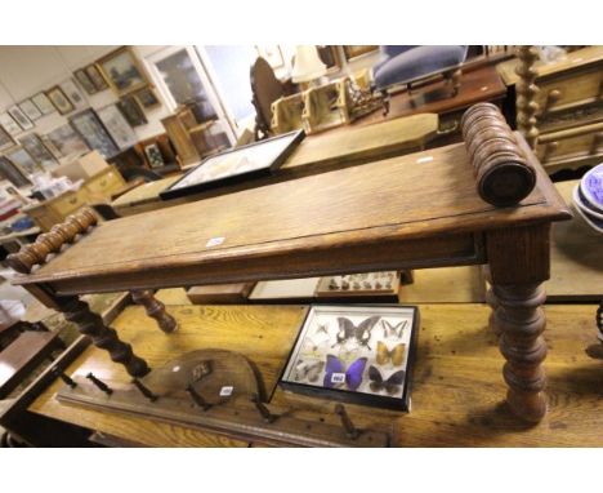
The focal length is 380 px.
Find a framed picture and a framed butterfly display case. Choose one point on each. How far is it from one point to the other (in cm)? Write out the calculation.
Framed picture: pixel (236, 165), depth: about 126.2 cm
Framed butterfly display case: pixel (354, 354), depth: about 97.1 cm
Gap in the image plane: about 64.8 cm
Depth gap = 126.2 - 97.1 = 29.1 cm
Straight-line distance = sqrt(gap in the image plane^2 + depth gap^2) = sqrt(64.8^2 + 29.1^2) = 71.0 cm
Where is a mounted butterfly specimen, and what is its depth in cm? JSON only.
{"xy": [356, 331], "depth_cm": 102.5}
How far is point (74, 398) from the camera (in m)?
1.20
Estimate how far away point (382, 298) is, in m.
1.08
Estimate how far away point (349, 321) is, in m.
1.05
